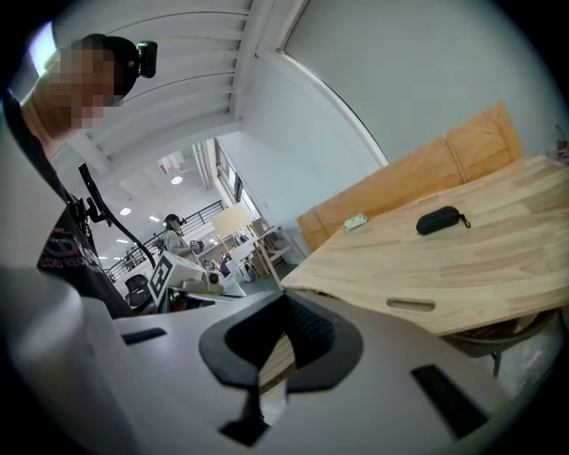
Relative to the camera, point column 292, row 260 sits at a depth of two hundred thirty centimetres.
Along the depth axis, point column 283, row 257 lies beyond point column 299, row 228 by eighty-six centimetres.
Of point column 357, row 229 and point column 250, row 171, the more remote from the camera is point column 250, row 171.
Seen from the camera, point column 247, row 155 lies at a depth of two hundred seven centimetres.
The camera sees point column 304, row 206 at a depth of one hundred fifty-nine centimetres.
